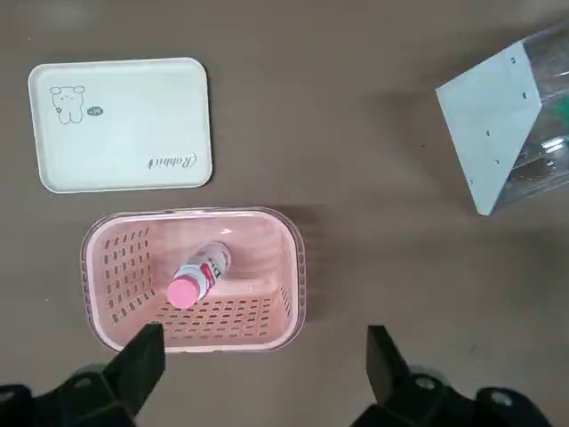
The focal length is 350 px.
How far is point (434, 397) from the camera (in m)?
0.090
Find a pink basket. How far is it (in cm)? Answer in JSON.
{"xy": [133, 253], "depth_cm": 56.4}
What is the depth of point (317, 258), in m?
0.634
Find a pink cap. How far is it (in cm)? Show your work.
Position in the image: (182, 293)
Edges: (171, 304), (195, 280)
Apparent span = sqrt((195 - 171)^2 + (304 - 280)^2) = 34 px
Physical span: about 4.1 cm
Depth = focal length * physical span / apparent span = 350 * 4.1 / 34 = 42.2 cm
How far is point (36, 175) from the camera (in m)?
0.617
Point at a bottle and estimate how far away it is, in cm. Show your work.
Position in the image: (206, 266)
Edges: (186, 263), (211, 286)
Apparent span = sqrt((211 - 186)^2 + (286 - 263)^2) = 34 px
Physical span: about 4.6 cm
Depth = focal length * physical span / apparent span = 350 * 4.6 / 34 = 47.4 cm
